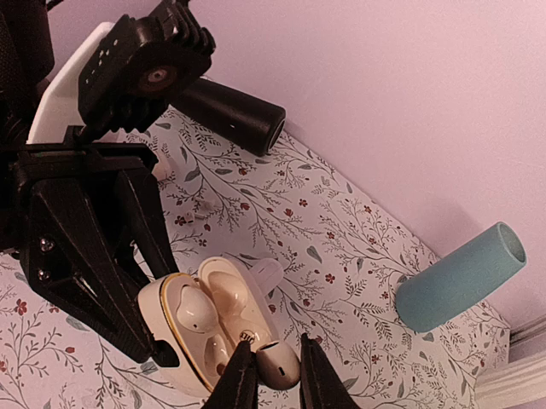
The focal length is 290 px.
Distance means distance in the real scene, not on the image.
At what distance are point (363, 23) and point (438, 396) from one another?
0.634 m

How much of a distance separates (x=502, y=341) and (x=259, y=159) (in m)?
0.676

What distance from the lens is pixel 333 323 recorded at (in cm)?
37.9

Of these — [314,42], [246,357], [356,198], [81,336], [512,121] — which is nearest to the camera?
[246,357]

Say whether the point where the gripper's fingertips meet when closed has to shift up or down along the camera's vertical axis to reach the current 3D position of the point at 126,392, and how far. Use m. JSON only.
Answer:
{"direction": "down", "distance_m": 0.149}

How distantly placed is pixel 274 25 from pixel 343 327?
546mm

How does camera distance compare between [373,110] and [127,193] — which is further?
[373,110]

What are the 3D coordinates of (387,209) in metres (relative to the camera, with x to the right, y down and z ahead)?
(0.237, 0.013, 0.576)

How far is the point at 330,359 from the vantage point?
1.128 ft

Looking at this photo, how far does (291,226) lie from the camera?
46.2cm

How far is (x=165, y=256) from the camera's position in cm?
12.2

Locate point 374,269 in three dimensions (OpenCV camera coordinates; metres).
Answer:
(0.170, 0.113, 0.466)

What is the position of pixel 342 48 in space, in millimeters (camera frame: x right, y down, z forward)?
(122, -274, 458)

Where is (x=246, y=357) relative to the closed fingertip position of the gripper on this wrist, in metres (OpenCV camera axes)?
(-0.010, -0.006, -0.014)

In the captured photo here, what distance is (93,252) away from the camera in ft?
0.308

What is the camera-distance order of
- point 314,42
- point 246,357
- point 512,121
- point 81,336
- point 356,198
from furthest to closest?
point 356,198
point 314,42
point 512,121
point 81,336
point 246,357

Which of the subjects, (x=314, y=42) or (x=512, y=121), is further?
(x=314, y=42)

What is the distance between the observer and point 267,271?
0.368 m

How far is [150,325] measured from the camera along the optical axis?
0.095m

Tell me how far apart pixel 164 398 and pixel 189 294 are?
24.7 centimetres

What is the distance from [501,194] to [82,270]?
584 mm

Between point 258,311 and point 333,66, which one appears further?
point 333,66

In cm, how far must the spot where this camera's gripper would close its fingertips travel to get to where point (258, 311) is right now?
1.9

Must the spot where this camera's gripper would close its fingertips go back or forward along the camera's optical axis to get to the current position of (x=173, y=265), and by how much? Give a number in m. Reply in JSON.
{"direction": "forward", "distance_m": 0.029}

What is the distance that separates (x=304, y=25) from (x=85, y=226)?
52.0cm

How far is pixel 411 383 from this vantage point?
0.351 m

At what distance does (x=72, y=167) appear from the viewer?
0.105 metres
